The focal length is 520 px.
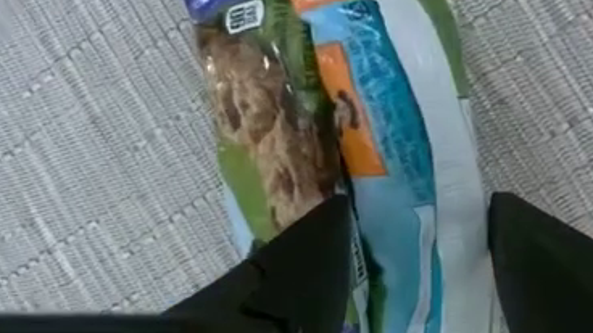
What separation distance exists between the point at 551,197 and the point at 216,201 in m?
0.094

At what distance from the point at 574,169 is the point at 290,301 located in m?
0.097

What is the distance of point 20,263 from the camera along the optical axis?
7.13 inches

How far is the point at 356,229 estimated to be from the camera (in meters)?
0.123

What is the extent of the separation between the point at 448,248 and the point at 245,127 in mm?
56

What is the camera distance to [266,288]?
0.068 metres

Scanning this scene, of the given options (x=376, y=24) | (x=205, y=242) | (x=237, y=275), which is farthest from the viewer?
(x=205, y=242)

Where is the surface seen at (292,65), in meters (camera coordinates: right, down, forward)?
(-0.001, -0.024, 0.122)

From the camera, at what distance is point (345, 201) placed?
10.1cm

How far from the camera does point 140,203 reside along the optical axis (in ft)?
0.544

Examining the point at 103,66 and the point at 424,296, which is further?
the point at 103,66

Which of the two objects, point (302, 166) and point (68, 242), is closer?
point (302, 166)

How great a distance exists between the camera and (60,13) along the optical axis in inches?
6.45

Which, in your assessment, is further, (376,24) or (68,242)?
(68,242)

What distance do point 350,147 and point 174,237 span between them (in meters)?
0.071

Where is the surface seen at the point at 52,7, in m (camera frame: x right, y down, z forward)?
(-0.072, -0.048, 0.164)

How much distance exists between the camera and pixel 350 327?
0.411 ft

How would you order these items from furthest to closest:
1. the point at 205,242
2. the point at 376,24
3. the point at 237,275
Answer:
the point at 205,242 → the point at 376,24 → the point at 237,275

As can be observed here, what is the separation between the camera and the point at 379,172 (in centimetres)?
11.7

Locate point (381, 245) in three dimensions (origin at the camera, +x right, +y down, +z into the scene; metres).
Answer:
(0.020, 0.018, 0.121)

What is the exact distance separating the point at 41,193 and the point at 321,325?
129 millimetres

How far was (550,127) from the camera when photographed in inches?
5.04

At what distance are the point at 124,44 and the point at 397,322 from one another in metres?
0.110
